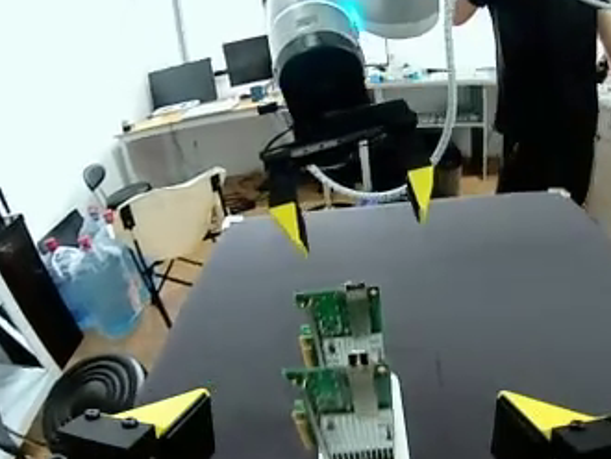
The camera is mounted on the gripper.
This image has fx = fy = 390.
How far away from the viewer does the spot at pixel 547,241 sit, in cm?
Around 53cm
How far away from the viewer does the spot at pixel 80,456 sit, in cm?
Around 7cm
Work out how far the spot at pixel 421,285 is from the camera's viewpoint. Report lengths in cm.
Around 50cm
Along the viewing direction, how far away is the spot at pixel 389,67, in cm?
Around 264cm
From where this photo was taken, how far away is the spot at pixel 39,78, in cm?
Around 188cm
